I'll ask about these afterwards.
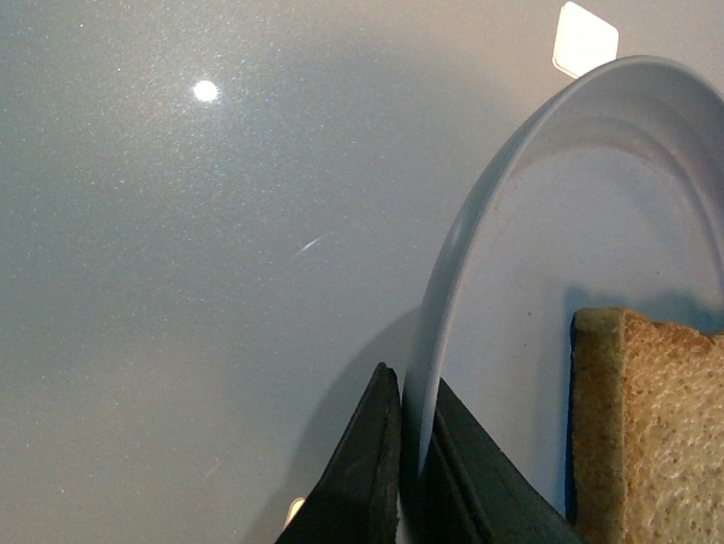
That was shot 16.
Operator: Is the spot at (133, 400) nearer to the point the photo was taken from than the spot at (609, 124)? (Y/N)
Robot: N.
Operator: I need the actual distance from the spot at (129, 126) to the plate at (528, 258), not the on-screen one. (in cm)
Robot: 15.8 cm.
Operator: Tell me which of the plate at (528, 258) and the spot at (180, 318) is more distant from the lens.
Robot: The spot at (180, 318).
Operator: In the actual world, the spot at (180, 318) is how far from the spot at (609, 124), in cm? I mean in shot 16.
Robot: 16.1 cm.
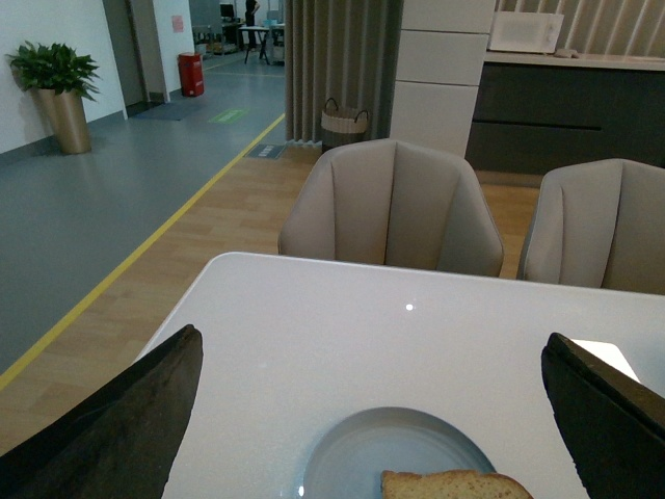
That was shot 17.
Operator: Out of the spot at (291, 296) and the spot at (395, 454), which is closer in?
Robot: The spot at (395, 454).
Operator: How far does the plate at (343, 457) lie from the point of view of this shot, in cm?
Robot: 44.9 cm.
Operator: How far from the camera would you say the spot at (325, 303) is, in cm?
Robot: 71.5 cm.
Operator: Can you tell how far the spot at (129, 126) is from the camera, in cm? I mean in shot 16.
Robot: 18.7 cm.
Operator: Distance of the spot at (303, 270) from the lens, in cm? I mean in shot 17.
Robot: 79.6 cm.
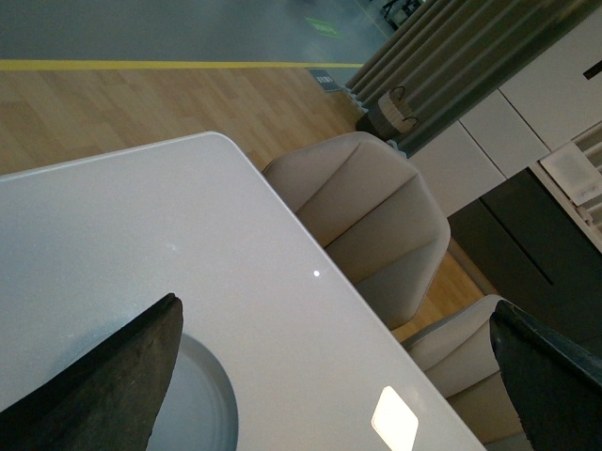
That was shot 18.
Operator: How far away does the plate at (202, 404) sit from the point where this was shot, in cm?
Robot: 43.1 cm.
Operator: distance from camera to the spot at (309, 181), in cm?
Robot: 87.9 cm.
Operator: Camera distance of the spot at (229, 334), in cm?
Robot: 52.4 cm.
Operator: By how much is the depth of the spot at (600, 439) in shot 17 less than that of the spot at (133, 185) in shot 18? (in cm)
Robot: 48.9 cm.
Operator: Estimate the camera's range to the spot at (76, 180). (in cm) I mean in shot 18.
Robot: 51.1 cm.
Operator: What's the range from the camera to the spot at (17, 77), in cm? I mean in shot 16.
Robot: 17.5 cm.
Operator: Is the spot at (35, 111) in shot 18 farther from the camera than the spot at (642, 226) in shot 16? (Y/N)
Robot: Y.
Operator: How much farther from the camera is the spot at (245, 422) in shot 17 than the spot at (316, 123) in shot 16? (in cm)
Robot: 28.5 cm.
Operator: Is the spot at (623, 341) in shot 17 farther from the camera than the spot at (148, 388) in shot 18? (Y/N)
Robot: Y.
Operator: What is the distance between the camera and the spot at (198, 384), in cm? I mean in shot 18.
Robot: 44.2 cm.
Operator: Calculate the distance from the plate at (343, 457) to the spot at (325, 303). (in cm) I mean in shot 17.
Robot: 30.0 cm.
